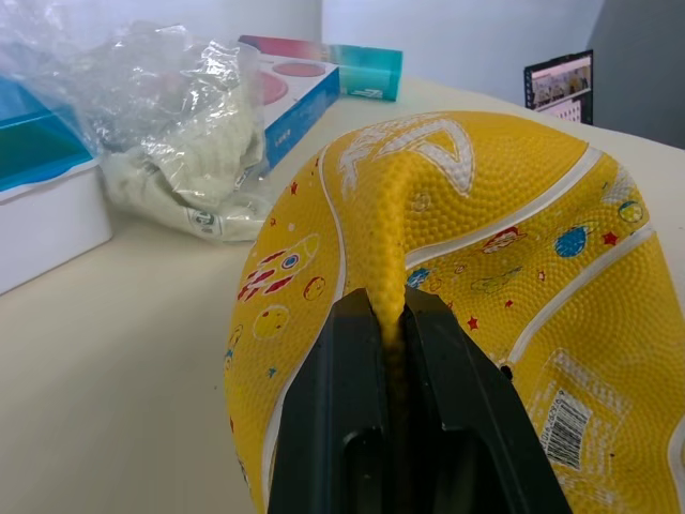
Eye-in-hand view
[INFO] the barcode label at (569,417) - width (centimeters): 1.4
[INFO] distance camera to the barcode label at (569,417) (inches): 5.7
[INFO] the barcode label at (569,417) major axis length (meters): 0.022
